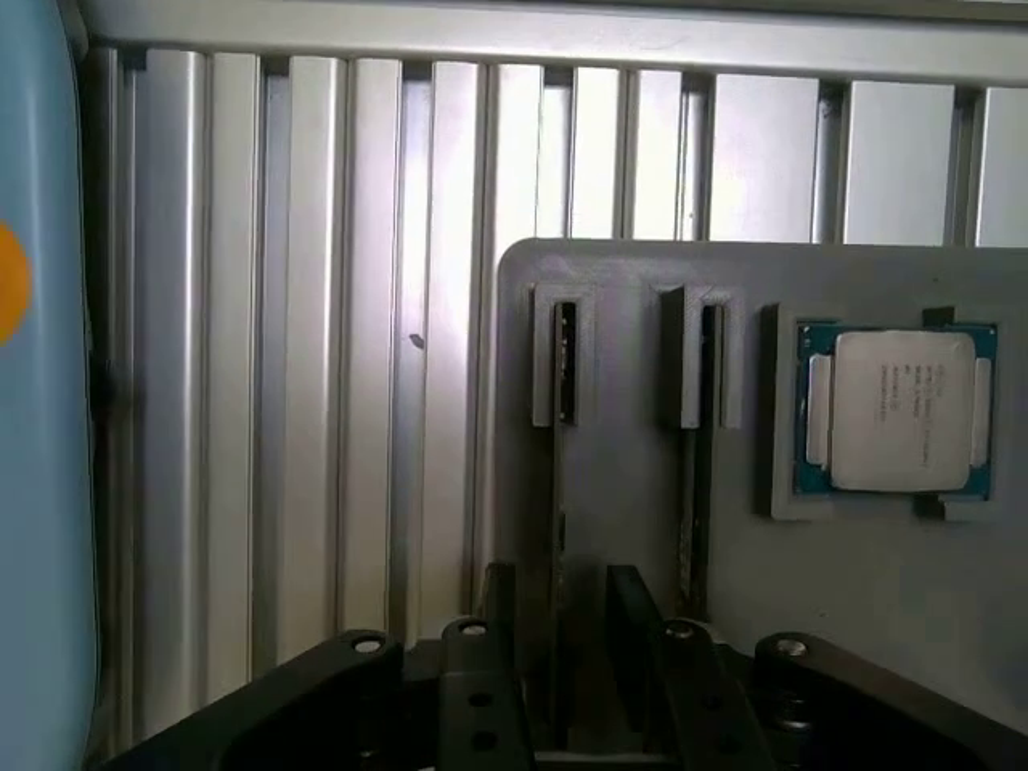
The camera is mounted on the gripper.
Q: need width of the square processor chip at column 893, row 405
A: 5.2 cm
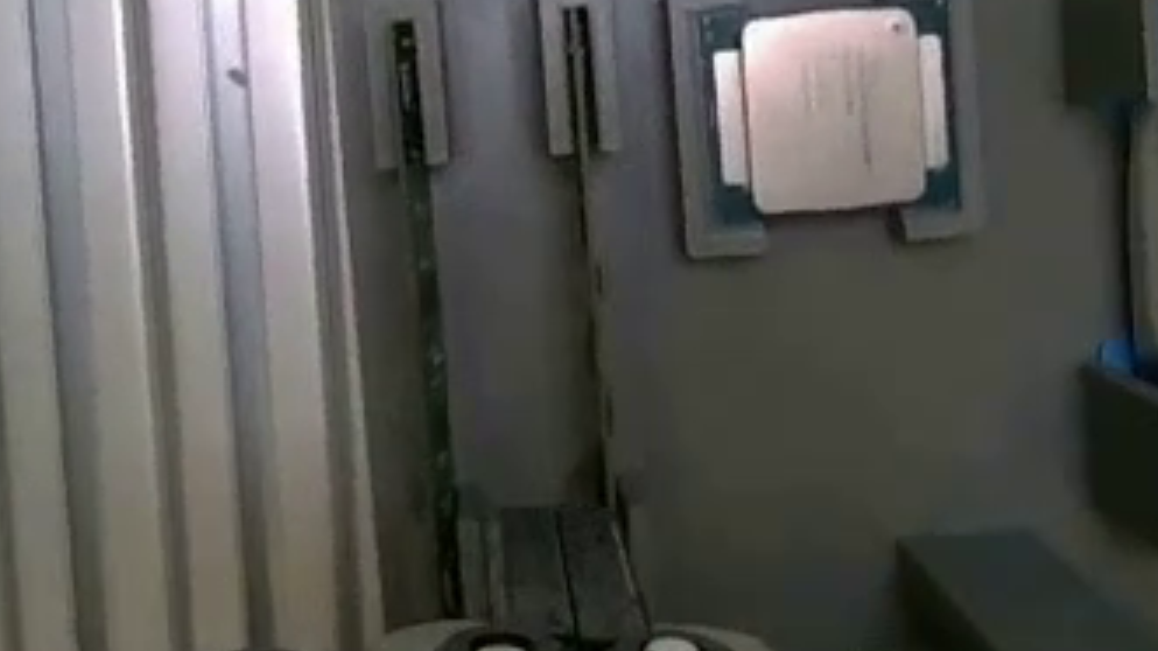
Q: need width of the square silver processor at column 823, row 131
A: 4.3 cm
